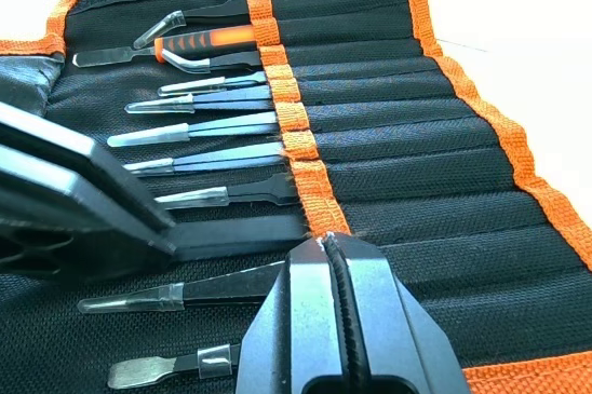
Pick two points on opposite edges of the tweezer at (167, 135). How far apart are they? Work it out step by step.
Real size ≈ 5.6 cm
Edge pixels: (108, 143), (277, 122)
Apparent size = √((277 - 108)² + (143 - 122)²) = 170 px
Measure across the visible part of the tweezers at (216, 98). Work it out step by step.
Real size ≈ 5.0 cm
Edge pixels: (139, 101), (271, 97)
Apparent size = √((271 - 139)² + (101 - 97)²) = 132 px
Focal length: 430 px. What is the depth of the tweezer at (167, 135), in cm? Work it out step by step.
Distance from the camera = focal length · real size / apparent size = 430 · 5.6 / 170 = 14.2 cm
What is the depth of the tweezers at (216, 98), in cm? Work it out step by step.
Distance from the camera = focal length · real size / apparent size = 430 · 5.0 / 132 = 16.3 cm
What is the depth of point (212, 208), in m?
0.12
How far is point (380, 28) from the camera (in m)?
0.18
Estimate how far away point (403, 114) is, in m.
0.14
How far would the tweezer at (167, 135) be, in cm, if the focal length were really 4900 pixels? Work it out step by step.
Distance from the camera = focal length · real size / apparent size = 4900 · 5.6 / 170 = 161.4 cm
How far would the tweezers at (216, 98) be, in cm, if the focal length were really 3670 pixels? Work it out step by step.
Distance from the camera = focal length · real size / apparent size = 3670 · 5.0 / 132 = 139.0 cm
